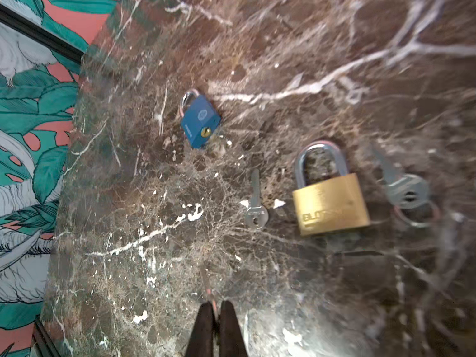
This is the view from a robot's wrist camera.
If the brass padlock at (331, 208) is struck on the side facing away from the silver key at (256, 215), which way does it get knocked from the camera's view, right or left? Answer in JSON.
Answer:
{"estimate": "left"}
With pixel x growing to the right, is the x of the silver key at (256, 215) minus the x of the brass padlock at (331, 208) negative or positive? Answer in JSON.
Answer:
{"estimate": "negative"}
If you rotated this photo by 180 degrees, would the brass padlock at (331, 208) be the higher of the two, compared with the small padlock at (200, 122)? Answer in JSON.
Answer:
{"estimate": "yes"}
